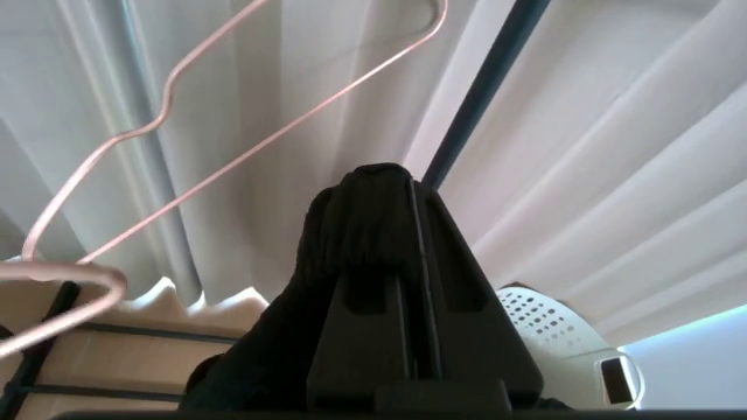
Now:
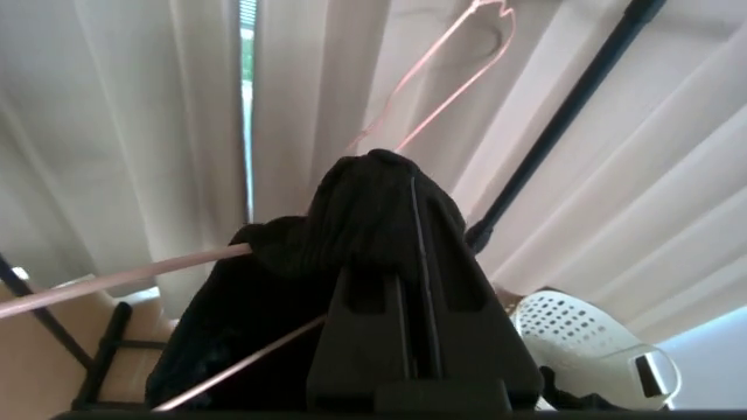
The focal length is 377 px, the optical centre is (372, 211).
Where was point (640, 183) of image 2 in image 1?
[608, 183]
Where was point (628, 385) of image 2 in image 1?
[592, 389]
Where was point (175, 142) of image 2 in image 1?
[80, 119]
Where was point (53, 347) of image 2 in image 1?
out of view
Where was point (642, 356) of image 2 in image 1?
[613, 359]
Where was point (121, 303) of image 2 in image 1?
[69, 282]
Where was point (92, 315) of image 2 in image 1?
[36, 294]
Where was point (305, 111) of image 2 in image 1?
[220, 88]
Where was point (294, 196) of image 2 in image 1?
[231, 180]
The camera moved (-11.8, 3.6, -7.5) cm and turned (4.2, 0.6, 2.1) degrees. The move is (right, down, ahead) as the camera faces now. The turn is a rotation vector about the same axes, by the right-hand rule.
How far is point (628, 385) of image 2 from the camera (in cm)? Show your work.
Match in image 1: (592, 389)
Lens distortion: small
Corrected for the turn = (592, 389) rotated by (-4.2, -0.6, -2.1) degrees = (602, 414)
Parallax in y = 414 - 385 = 29 px
Pixels from centre = 414 - 211 = 203 px
Depth = (focal length * move down - pixels from centre * move ahead) / parallax = (377 * 3.6 - 203 * (-7.5)) / 29 = (1357.2 - (-1522.5)) / 29 = 2879.7 / 29 = 99.3 cm
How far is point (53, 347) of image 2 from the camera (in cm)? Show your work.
Match in image 1: out of view, so can't triangulate
Estimated depth ~ 95.7 cm
